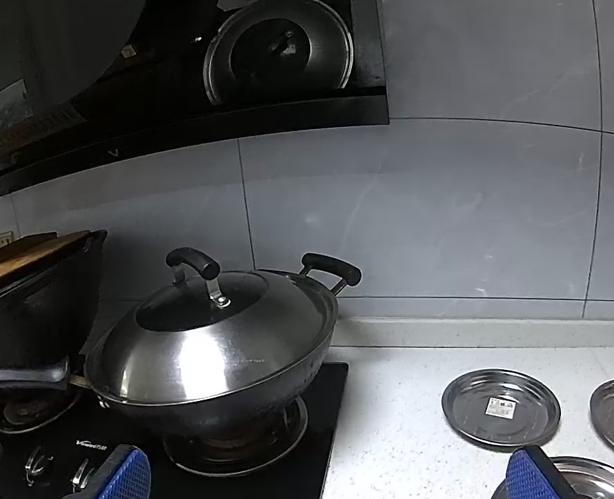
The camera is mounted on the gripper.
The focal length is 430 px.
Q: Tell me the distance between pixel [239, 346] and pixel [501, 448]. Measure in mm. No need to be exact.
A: 336 mm
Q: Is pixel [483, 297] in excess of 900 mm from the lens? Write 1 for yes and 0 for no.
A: 0
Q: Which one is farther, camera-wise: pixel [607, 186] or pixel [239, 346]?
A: pixel [607, 186]
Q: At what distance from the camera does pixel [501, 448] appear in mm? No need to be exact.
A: 433 mm
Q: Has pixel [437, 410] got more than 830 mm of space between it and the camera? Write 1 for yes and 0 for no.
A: 0
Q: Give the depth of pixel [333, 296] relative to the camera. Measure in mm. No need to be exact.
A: 518 mm
